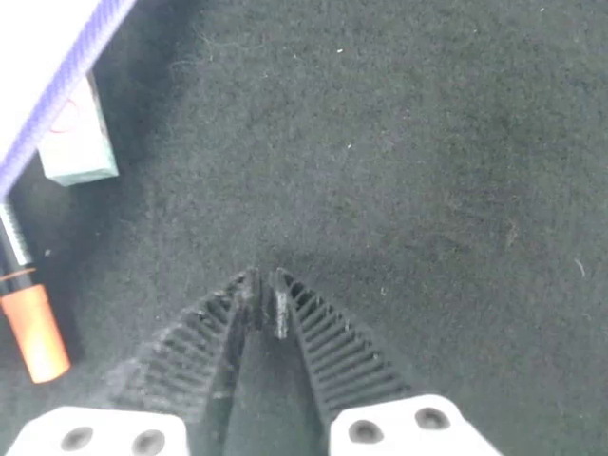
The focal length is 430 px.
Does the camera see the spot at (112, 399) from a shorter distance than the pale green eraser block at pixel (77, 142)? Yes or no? yes
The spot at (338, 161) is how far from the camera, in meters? Looks like 0.151 meters.
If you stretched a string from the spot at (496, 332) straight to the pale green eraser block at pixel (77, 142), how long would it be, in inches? I'd say 6.1 inches.
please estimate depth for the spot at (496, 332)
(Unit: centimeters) About 15.5 centimeters from the camera.
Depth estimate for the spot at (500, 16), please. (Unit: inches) Roughly 6.3 inches from the viewpoint.
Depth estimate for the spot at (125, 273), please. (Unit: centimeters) The depth is 14.5 centimeters.
